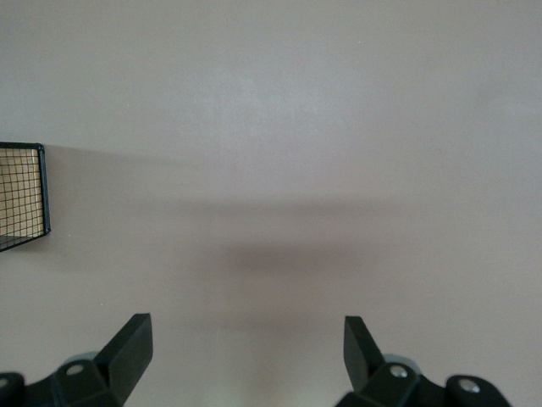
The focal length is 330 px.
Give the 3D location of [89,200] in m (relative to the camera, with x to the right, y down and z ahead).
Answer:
(-0.320, -0.007, 0.567)

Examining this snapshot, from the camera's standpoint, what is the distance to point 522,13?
1.668 feet

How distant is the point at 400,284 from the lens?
0.587 m

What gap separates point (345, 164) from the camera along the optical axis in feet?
1.810

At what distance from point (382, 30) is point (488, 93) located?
0.662ft

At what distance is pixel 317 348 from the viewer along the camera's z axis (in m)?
0.610

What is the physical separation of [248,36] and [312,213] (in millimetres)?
306

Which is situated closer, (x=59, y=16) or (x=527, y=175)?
(x=59, y=16)

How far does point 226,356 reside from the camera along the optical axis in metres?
0.615

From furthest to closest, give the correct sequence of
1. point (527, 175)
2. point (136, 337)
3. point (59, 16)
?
point (527, 175) > point (59, 16) > point (136, 337)

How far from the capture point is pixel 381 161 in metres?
0.550

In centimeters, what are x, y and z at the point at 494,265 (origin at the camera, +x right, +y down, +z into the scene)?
(39.6, 10.9, 57.9)

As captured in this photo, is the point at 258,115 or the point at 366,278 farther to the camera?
the point at 366,278

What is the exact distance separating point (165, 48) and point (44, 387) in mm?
529

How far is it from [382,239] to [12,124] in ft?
2.166

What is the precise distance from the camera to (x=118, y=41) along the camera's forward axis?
1.712 ft

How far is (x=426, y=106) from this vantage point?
1.752 feet

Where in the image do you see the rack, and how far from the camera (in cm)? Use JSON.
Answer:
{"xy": [23, 194], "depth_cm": 53.3}
